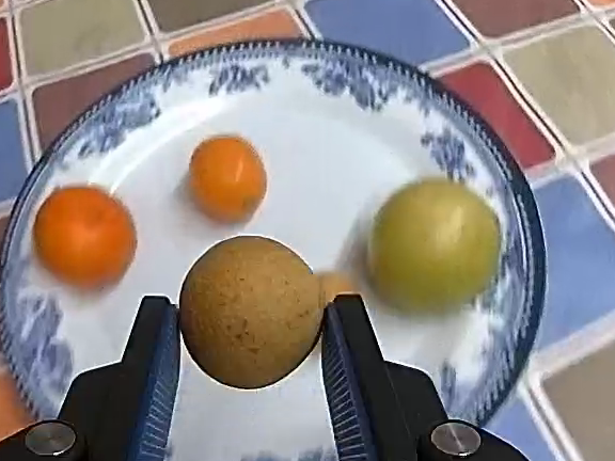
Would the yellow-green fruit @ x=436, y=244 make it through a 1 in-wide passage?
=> No
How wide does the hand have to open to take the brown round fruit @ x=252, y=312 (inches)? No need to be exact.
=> 1 in
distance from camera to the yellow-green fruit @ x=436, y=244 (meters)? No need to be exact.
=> 0.21 m
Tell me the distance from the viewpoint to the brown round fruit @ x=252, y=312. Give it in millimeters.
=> 112 mm
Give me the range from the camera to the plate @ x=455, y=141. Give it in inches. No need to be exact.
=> 11 in
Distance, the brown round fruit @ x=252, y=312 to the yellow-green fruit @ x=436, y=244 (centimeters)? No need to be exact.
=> 12 cm
